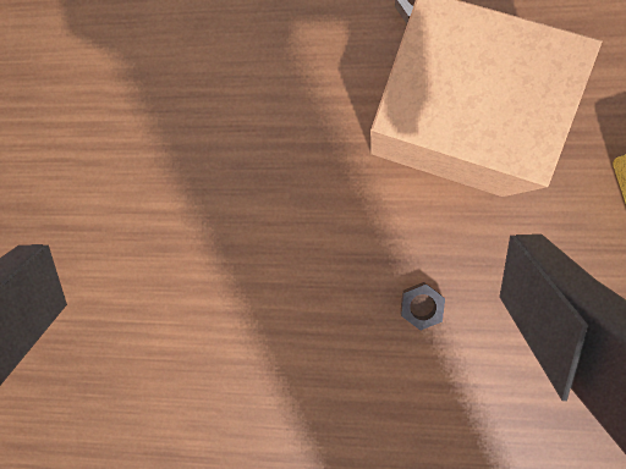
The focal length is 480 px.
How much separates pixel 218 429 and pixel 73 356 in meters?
0.09

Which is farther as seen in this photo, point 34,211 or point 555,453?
point 34,211

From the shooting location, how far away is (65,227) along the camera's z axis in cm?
25.9

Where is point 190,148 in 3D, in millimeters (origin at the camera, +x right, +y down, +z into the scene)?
(-64, -45, 249)

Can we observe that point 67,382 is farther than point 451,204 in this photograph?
Yes

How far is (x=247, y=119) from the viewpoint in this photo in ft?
0.80

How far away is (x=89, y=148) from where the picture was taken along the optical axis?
0.840ft

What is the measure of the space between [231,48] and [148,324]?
15.1cm

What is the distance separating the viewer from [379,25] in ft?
0.77

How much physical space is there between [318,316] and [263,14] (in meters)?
0.16

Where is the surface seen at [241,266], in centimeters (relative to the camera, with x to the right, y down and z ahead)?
(-3.7, 1.7, 24.7)

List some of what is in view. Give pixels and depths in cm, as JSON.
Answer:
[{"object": "box", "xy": [482, 97], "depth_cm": 17.1}, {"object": "nut", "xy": [432, 315], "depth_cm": 22.7}]

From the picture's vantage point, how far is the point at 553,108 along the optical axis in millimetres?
168

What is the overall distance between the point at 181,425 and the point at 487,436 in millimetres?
156

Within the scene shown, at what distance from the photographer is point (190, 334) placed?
25.1 cm

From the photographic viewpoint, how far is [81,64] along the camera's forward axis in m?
0.26

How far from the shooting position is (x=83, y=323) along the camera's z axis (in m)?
0.26
